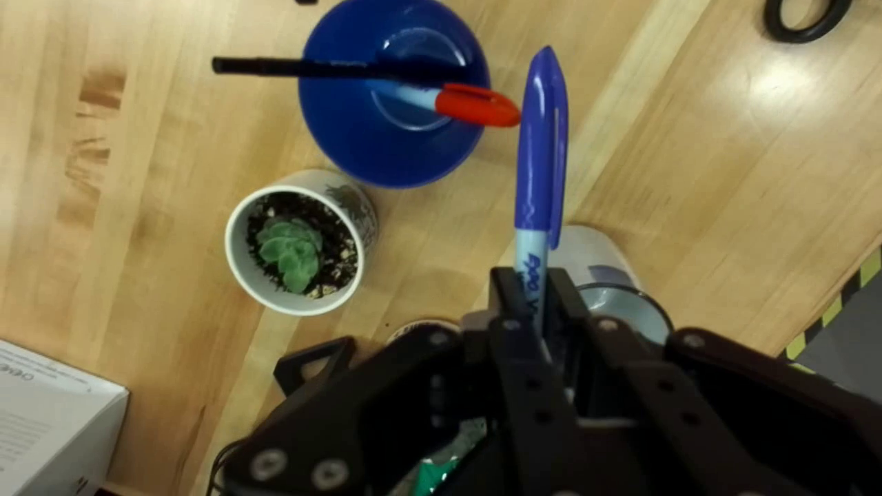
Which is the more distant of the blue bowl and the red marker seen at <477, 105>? the blue bowl
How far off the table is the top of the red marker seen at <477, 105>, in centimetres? approx. 12.1 cm
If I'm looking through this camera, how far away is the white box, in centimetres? approx. 35.8 cm
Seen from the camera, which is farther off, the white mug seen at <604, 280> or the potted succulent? the potted succulent
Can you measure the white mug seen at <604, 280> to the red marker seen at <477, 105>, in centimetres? approx. 10.2 cm
